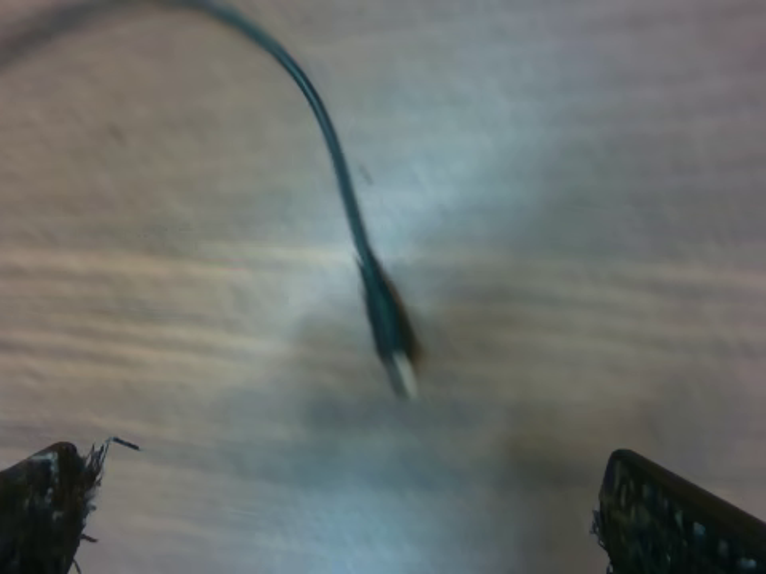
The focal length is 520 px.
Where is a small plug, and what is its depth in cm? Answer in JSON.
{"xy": [386, 318], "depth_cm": 18.6}
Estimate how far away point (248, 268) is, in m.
0.193
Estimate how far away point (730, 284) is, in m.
0.168
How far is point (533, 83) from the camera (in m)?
0.174
